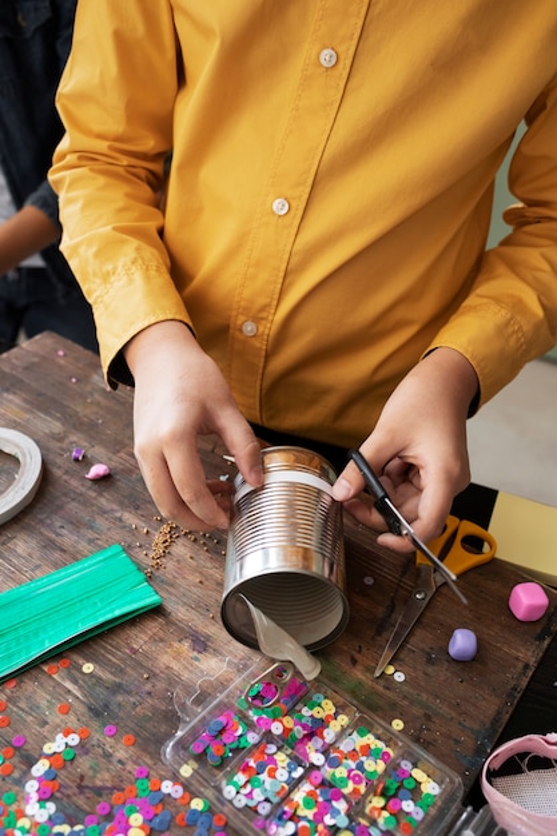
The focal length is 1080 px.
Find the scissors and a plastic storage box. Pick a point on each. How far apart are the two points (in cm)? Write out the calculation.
Scissors: at (429, 580), depth ≈ 68.7 cm
Plastic storage box: at (303, 759), depth ≈ 59.7 cm
Gap across the image ≈ 11.9 cm
Depth gap = 68.7 − 59.7 = 9.0 cm
Straight-line distance = √(gap across the image² + depth gap²) = √(11.9² + 9.0²) = 14.9 cm
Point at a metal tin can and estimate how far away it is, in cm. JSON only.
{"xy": [287, 550], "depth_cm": 59.5}
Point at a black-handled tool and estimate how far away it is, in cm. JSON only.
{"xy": [400, 520], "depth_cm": 63.7}
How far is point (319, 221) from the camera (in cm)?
72.4
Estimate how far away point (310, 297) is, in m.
0.76
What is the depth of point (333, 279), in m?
0.75
